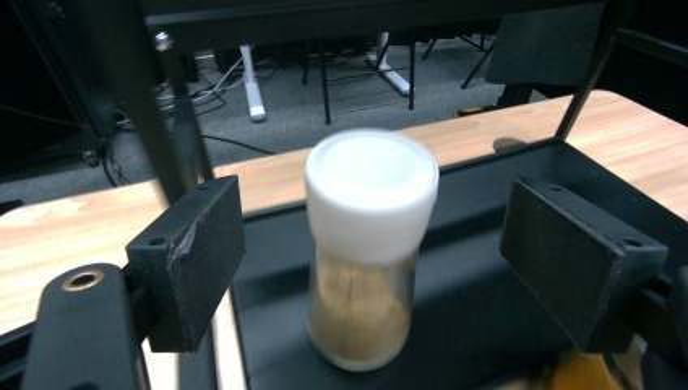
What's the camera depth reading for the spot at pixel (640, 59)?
37.9 inches.
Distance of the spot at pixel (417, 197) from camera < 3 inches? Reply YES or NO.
NO.
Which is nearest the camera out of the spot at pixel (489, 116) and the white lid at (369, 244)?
The white lid at (369, 244).
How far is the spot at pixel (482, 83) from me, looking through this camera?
80.2 inches.
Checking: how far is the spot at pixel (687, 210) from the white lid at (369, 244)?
15.7 inches.
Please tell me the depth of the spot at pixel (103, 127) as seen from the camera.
52.5 inches.
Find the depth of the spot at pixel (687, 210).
13.9 inches.
